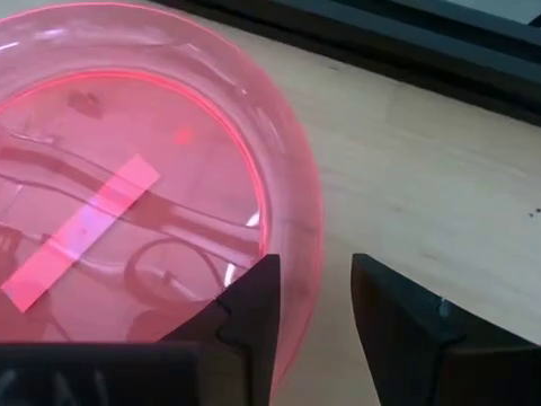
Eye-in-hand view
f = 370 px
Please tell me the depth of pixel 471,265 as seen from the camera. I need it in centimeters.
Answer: Approx. 11 centimeters.
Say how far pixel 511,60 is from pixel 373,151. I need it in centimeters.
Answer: Approx. 5 centimeters.
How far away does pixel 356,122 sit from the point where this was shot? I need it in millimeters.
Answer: Approx. 128 millimeters.
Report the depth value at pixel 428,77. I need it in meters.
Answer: Approx. 0.13 meters.
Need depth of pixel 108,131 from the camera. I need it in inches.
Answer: Approx. 5 inches.
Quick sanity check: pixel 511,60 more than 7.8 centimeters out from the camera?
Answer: Yes.
